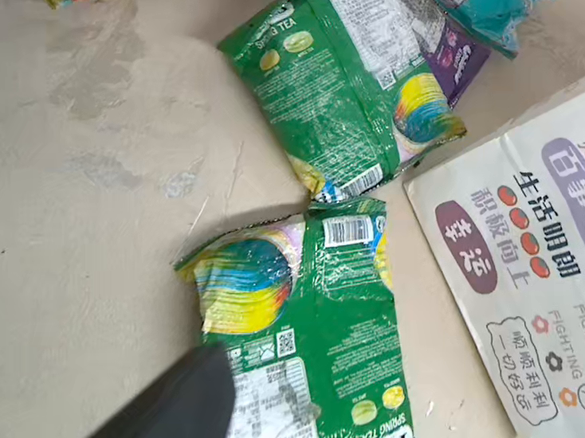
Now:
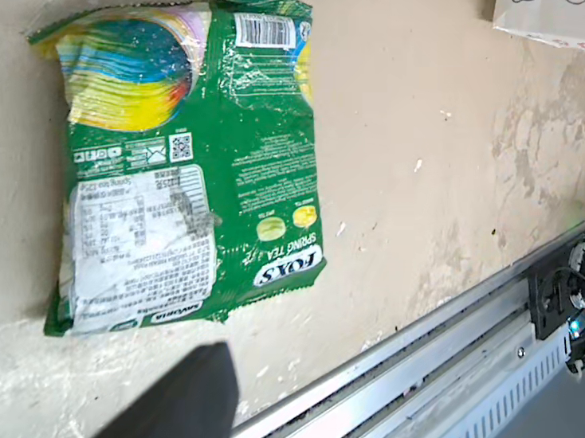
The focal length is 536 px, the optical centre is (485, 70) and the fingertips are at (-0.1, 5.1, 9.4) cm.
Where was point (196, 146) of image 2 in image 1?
[297, 340]
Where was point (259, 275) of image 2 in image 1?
out of view
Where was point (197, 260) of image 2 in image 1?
out of view
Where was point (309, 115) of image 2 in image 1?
[390, 298]
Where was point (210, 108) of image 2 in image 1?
[308, 305]
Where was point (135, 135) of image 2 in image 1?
[251, 336]
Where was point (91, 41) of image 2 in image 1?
[218, 262]
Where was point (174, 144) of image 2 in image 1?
[281, 340]
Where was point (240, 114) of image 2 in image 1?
[332, 306]
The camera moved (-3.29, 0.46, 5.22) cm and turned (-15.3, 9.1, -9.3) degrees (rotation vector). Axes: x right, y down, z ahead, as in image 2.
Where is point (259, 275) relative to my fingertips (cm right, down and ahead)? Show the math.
Match in image 1: out of view, so can't triangulate
Estimated depth ~ 28.5 cm
Right of the camera ~ -12.0 cm
Down from the camera ~ 10.2 cm
From the fingertips = (right, down, depth) - fingertips = (-12.0, 10.2, 28.5) - (-0.1, 5.1, 9.4) = (-11.9, 5.1, 19.1) cm
Between the fingers? no
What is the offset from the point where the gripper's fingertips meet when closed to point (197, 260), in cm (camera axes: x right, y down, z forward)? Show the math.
Match in image 1: out of view, so can't triangulate
Estimated depth ~ 25.2 cm
Right of the camera ~ -13.5 cm
Down from the camera ~ 8.4 cm
From the fingertips = (right, down, depth) - fingertips = (-13.5, 8.4, 25.2) - (-0.1, 5.1, 9.4) = (-13.4, 3.3, 15.8) cm
Between the fingers? no
